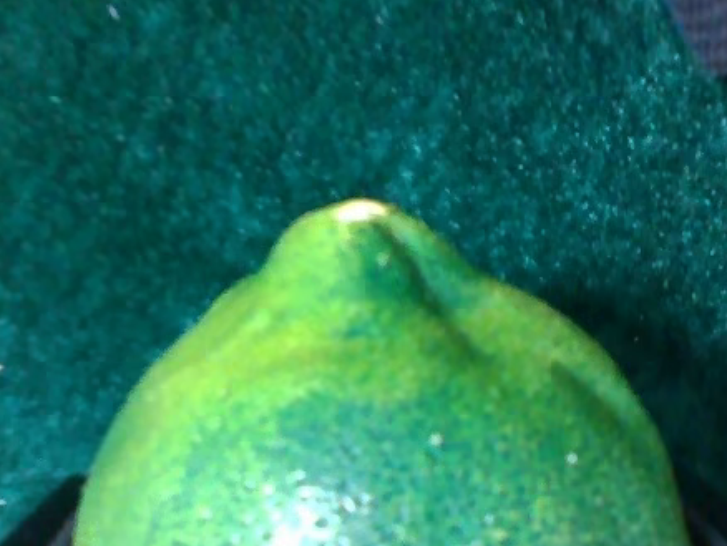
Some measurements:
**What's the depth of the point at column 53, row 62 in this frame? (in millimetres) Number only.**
173

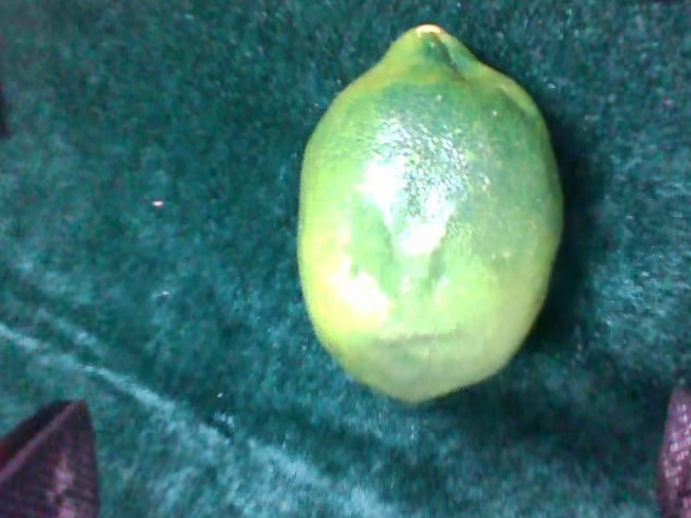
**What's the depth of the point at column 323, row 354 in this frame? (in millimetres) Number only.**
231

